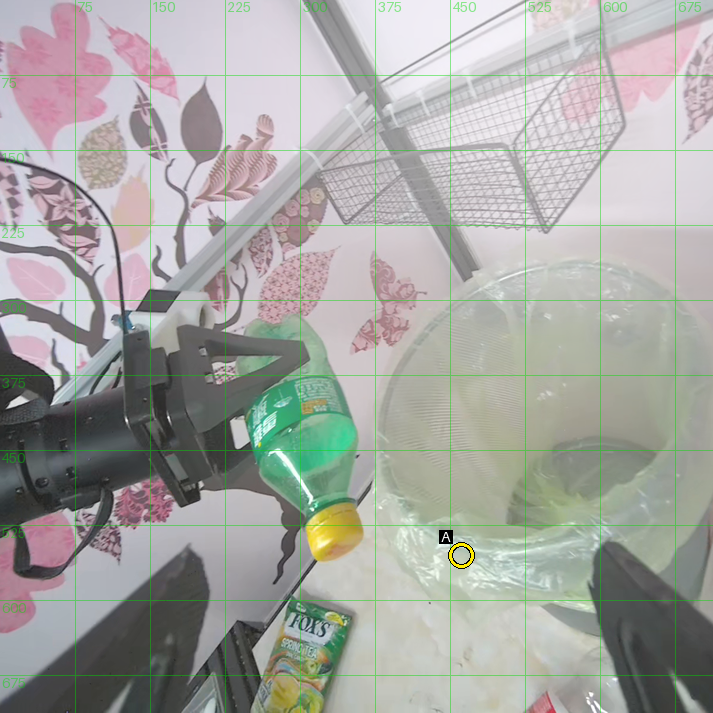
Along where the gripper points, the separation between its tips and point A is 0.100 metres.
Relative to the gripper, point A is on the right.
